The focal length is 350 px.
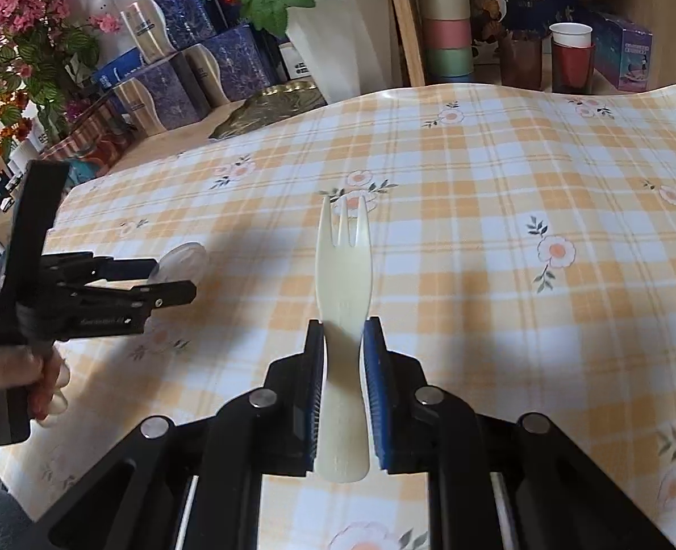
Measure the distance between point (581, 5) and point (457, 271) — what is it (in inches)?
25.94

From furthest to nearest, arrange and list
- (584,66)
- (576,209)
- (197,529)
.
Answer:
(584,66)
(576,209)
(197,529)

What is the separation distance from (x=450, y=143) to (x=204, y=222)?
275mm

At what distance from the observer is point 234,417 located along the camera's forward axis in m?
0.073

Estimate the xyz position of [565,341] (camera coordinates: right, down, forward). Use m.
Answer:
(0.139, 0.044, 0.180)

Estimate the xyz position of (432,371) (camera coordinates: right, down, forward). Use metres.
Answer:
(0.055, 0.058, 0.198)

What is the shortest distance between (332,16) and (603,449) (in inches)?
19.31

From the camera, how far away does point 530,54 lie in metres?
0.372

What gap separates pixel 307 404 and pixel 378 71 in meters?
0.471

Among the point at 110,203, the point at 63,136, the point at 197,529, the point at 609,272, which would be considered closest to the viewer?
the point at 197,529

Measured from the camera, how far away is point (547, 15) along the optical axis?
1.432ft

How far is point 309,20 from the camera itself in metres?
0.354

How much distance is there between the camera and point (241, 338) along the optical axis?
0.249 m

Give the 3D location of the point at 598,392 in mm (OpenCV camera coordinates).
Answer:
(150, 72, 154)

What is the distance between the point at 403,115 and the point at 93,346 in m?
0.436

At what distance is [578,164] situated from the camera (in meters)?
0.266

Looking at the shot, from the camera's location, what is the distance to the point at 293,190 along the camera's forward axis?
0.349m

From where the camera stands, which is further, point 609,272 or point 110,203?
point 110,203

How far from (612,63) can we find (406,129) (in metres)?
0.415

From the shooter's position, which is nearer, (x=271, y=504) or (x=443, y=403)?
(x=443, y=403)

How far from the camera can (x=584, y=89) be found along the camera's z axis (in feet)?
1.173

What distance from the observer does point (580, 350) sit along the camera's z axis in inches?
6.81

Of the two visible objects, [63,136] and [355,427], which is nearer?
[355,427]
